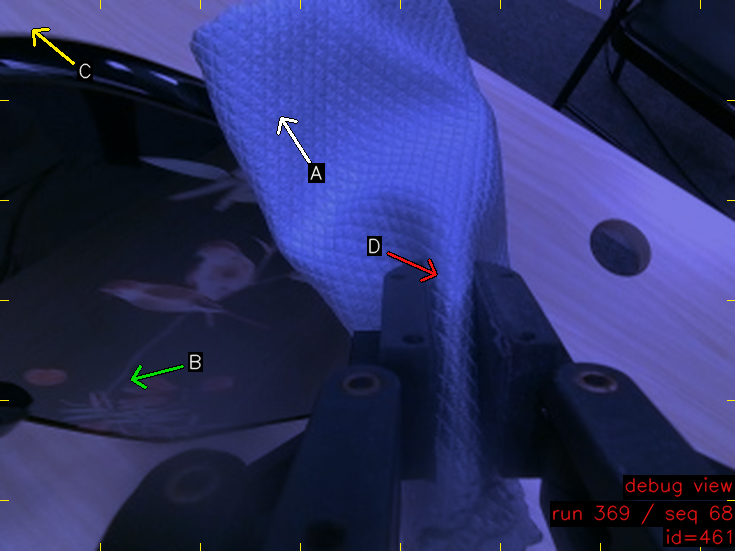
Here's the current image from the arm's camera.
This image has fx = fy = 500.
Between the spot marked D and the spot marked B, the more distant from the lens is the spot marked B.
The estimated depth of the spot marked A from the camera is 11.2 cm.
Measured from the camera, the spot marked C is 42.6 cm away.
